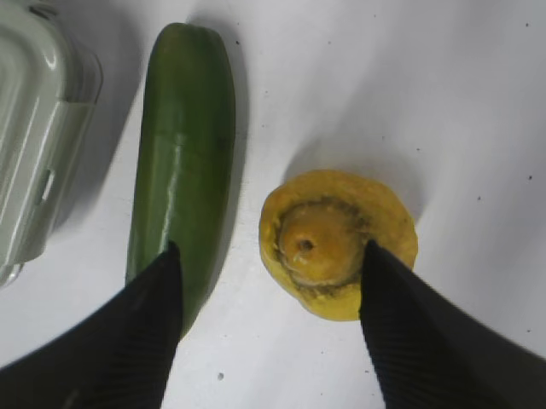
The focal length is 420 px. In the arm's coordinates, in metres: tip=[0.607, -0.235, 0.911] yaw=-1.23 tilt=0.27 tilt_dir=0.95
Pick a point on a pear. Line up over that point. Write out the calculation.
Pear: at (337, 241)
Spot straight below the gripper: (280, 248)
Offset right in the picture ≈ 0.019 m
Offset up in the picture ≈ 0.003 m
Picture right, in the arm's axes = (cos(yaw), sin(yaw)) = (cos(-1.23), sin(-1.23)) = (0.334, -0.942)
Picture up, in the arm's axes = (-sin(yaw), cos(yaw)) = (0.942, 0.334)
Move = offset right × picture right + offset up × picture up = 0.019 × (0.334, -0.942) + 0.003 × (0.942, 0.334) = (0.009, -0.017) m
Target = tip + move = (0.607, -0.235) + (0.009, -0.017) = (0.616, -0.252) m
Length of the move = √(0.009² + (-0.017)²) = 0.019 m
Lined up before moving (within 0.02 m)? 0.019 < 0.02, so yes
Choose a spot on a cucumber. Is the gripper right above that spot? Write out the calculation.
Cucumber: at (183, 153)
Spot straight below the gripper: (280, 248)
Offset right in the picture ≈ -0.051 m
Offset up in the picture ≈ 0.027 m
Picture right, in the arm's axes = (cos(yaw), sin(yaw)) = (cos(-1.23), sin(-1.23)) = (0.334, -0.942)
Picture up, in the arm's axes = (-sin(yaw), cos(yaw)) = (0.942, 0.334)
Move = offset right × picture right + offset up × picture up = -0.051 × (0.334, -0.942) + 0.027 × (0.942, 0.334) = (0.008, 0.057) m
Target = tip + move = (0.607, -0.235) + (0.008, 0.057) = (0.615, -0.178) m
Length of the move = √(0.008² + 0.057²) = 0.058 m
Lined up (within 0.02 m)? 0.058 ≥ 0.02, so no
